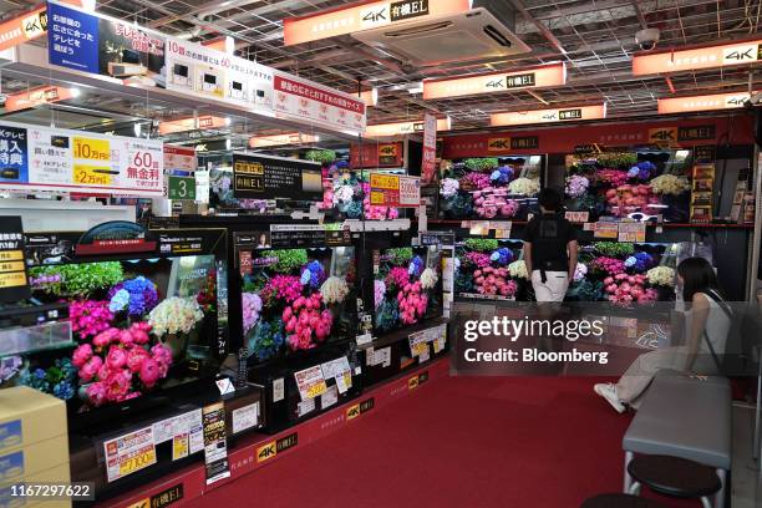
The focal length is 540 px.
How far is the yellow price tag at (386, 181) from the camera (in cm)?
519.1
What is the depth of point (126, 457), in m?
2.463
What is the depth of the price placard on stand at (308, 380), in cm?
351.8
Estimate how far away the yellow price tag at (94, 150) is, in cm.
374.8
